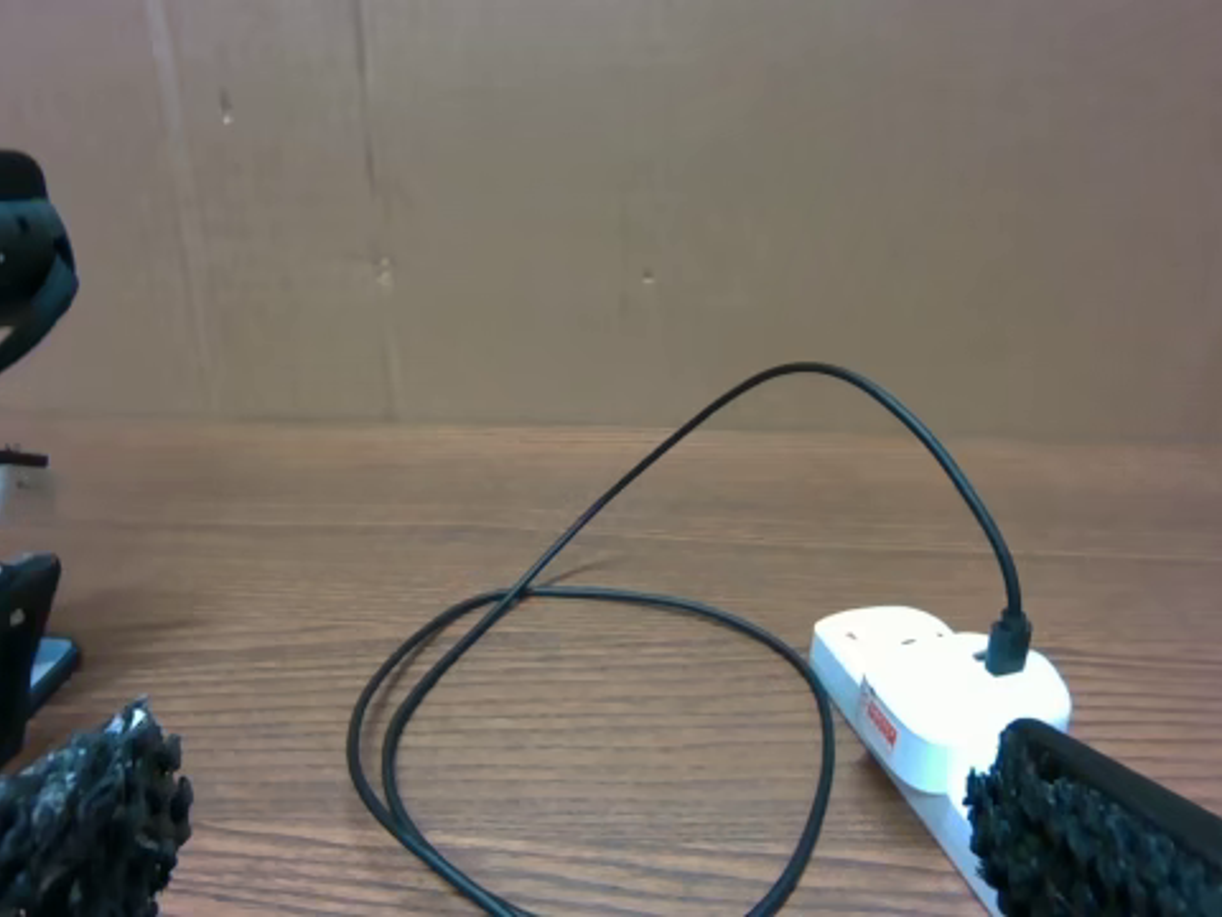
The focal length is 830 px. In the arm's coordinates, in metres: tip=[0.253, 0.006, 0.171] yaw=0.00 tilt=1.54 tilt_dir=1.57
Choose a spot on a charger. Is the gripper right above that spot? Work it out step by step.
Charger: pixel (1009, 645)
Spot straight below the gripper: below the image
Gap right in the image ≈ 0.145 m
Gap up in the image ≈ 0.159 m
Image right, in the arm's axes = (cos(yaw), sin(yaw)) = (cos(0.00), sin(0.00)) = (1.000, 0.000)
Image up, in the arm's axes = (-sin(yaw), cos(yaw)) = (0.000, 1.000)
Move = gap right × image right + gap up × image up = 0.145 × (1.000, 0.000) + 0.159 × (0.000, 1.000) = (0.145, 0.159) m
Goal = tip + move = (0.253, 0.006) + (0.145, 0.159) = (0.398, 0.165) m
Distance to move = √(0.145² + 0.159²) = 0.215 m
Lined up (within 0.02 m)? 0.215 ≥ 0.02, so no
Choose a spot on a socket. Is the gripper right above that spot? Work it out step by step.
Socket: pixel (905, 709)
Spot straight below the gripper: below the image
Gap right in the image ≈ 0.110 m
Gap up in the image ≈ 0.152 m
Image right, in the arm's axes = (cos(yaw), sin(yaw)) = (cos(0.00), sin(0.00)) = (1.000, 0.000)
Image up, in the arm's axes = (-sin(yaw), cos(yaw)) = (0.000, 1.000)
Move = gap right × image right + gap up × image up = 0.110 × (1.000, 0.000) + 0.152 × (0.000, 1.000) = (0.110, 0.152) m
Goal = tip + move = (0.253, 0.006) + (0.110, 0.152) = (0.363, 0.158) m
Distance to move = √(0.110² + 0.152²) = 0.188 m
Lined up (within 0.02 m)? 0.188 ≥ 0.02, so no
